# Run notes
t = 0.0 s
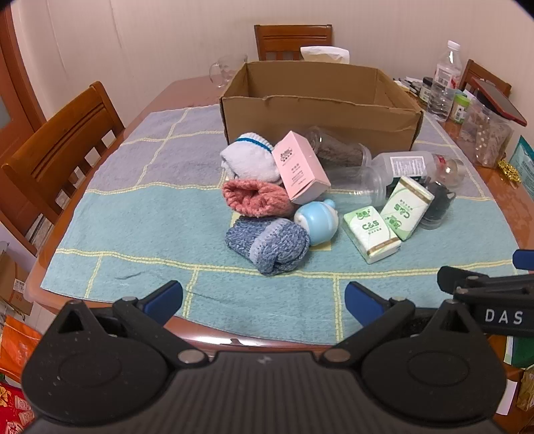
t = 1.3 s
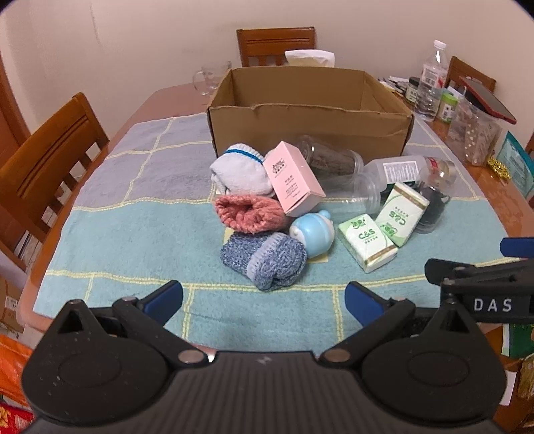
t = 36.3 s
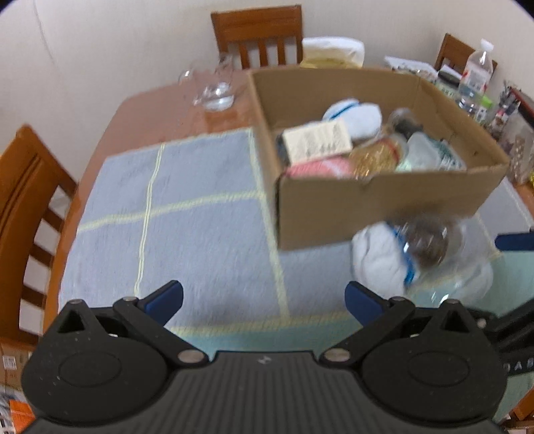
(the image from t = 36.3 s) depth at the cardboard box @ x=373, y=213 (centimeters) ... 20.1
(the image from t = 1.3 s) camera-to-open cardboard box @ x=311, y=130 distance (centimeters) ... 31.2
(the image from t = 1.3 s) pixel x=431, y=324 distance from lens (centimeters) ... 6.6
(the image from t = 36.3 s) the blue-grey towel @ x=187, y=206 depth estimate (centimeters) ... 28.9
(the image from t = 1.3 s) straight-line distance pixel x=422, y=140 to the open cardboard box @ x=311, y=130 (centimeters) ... 30.3
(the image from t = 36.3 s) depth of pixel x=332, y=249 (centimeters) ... 24.6
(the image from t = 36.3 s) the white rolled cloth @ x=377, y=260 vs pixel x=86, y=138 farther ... pixel x=86, y=138
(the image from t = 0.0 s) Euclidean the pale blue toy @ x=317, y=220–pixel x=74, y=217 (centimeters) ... 37.9
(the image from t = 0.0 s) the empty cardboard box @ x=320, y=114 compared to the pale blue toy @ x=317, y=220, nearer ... pale blue toy
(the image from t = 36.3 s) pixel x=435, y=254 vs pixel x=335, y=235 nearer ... pixel x=435, y=254
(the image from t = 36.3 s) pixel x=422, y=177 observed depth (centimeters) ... 16.5
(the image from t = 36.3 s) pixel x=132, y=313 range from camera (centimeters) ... 8.0
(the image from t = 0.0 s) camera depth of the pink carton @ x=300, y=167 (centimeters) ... 25.4
